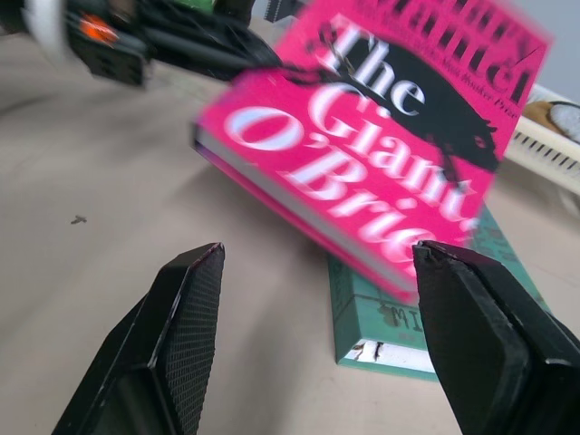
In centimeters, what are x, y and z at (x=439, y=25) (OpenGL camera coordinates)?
(10.3, 12.7, -23.5)

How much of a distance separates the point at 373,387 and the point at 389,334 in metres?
0.036

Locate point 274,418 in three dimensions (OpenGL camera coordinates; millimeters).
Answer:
(-5, -100, -175)

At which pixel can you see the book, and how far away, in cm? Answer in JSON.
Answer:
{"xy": [381, 144], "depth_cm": 20.4}

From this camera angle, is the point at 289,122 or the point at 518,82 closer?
the point at 289,122

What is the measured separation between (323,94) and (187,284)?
0.160m

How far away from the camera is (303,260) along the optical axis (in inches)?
10.16

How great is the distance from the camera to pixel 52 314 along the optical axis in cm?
17.4

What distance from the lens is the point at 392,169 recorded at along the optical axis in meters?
0.201

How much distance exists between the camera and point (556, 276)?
0.359 meters

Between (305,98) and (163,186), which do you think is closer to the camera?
(305,98)

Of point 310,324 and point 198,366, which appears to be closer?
point 198,366

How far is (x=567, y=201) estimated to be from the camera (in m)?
0.517

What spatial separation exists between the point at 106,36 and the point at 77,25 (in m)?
0.013

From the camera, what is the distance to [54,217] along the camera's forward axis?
0.700 ft

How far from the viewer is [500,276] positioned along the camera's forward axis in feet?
0.236

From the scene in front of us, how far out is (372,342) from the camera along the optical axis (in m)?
0.195

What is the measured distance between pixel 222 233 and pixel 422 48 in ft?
0.594
